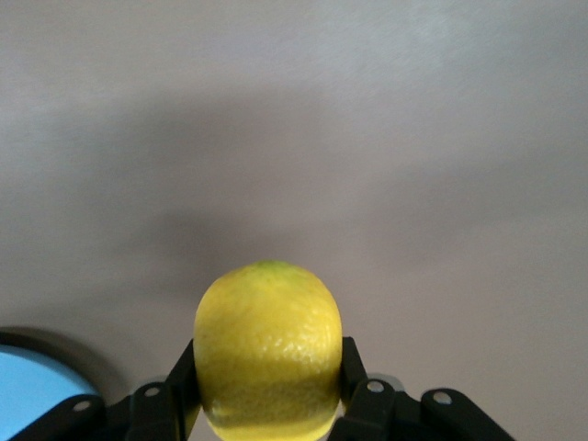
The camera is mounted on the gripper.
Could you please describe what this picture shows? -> A yellow lemon is held between two black gripper fingers against a plain greyish surface, with part of a light blue rounded object at the lower left.
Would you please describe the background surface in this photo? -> It is a plain, smooth, greyish surface with soft shadows across it.
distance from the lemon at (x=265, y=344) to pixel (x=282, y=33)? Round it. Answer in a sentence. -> The distance is about 21 centimetres.
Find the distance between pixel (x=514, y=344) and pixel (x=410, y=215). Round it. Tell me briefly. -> Estimated: 18 centimetres.
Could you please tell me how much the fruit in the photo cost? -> I'm sorry, but the price can't be determined from the photo.
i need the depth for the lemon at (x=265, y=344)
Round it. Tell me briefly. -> Estimated at 13 centimetres.
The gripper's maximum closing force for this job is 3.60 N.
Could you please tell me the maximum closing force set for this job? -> 3.60 N
